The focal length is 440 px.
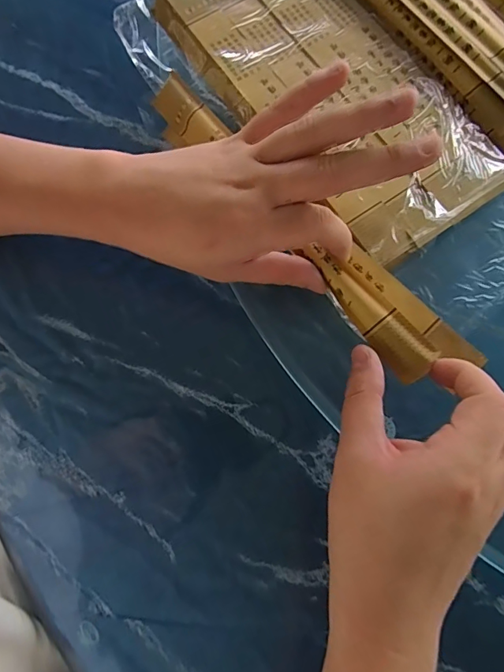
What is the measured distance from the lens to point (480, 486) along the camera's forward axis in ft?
0.677

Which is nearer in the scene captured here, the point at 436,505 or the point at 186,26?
the point at 436,505

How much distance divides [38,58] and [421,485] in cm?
42.6

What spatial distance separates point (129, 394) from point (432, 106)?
29.5cm

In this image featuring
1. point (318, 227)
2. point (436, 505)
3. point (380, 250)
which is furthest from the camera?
point (380, 250)

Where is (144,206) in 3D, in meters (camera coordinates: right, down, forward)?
(-0.059, -0.071, 0.232)

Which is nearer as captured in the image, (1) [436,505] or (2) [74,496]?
(1) [436,505]

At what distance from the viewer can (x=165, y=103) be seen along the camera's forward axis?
30.3 centimetres

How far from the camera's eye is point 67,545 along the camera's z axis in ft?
0.965

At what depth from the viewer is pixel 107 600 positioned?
0.959 ft

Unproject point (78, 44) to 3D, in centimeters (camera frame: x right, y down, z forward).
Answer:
(-15.0, -25.2, 35.1)

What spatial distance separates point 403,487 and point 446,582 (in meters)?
0.048

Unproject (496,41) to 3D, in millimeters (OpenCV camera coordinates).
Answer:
(172, -208, 297)

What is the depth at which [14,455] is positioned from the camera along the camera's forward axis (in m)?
0.302

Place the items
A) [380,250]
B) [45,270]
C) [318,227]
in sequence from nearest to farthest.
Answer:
[318,227]
[380,250]
[45,270]

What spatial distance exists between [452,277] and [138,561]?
0.282 meters

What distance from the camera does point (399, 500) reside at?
21.0cm

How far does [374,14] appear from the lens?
12.31 inches

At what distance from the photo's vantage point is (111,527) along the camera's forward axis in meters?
0.299

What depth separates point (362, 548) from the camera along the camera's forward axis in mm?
215

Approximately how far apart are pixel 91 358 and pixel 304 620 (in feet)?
0.735

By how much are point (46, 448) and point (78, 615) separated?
0.106 metres

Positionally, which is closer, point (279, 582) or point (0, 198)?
point (0, 198)
